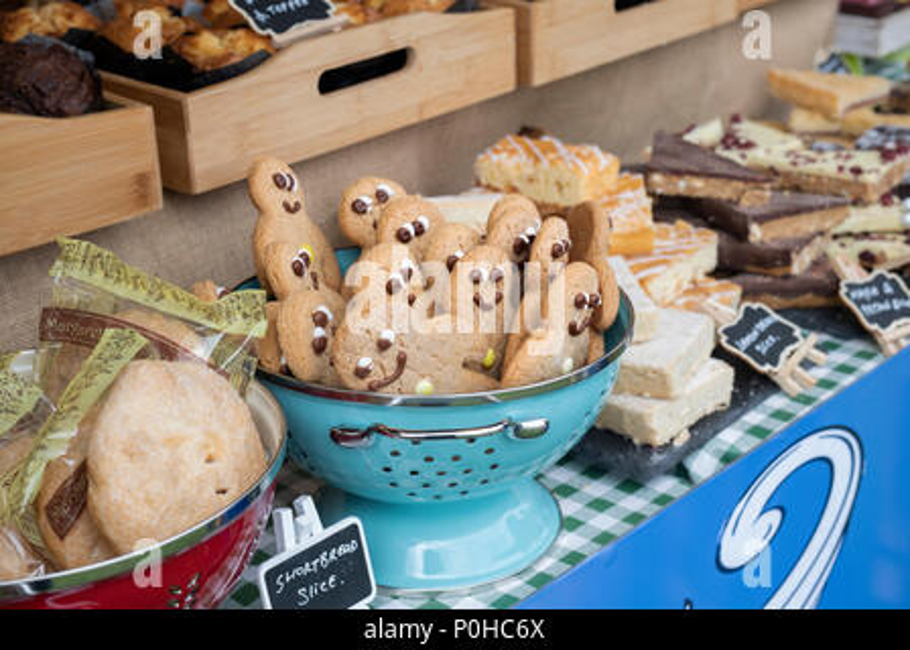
the white iced cake slice located at column 669, row 411 camera distance - 47.9 inches
estimated depth of the shortbread cookie located at column 169, row 451 - 35.6 inches
lens-to-layered cake slice located at column 776, row 216 distance - 57.0 inches
depth of the turquoise colander - 39.9 inches
measured distance the shortbread cookie located at column 169, row 451 to the turquoise colander located at column 447, row 468 - 7.4 inches
the surface at column 163, row 386 depth estimate - 36.0 inches
camera depth of the surface at column 15, row 510 - 35.7 inches
the surface at column 608, row 19 distance to camera - 54.8 inches
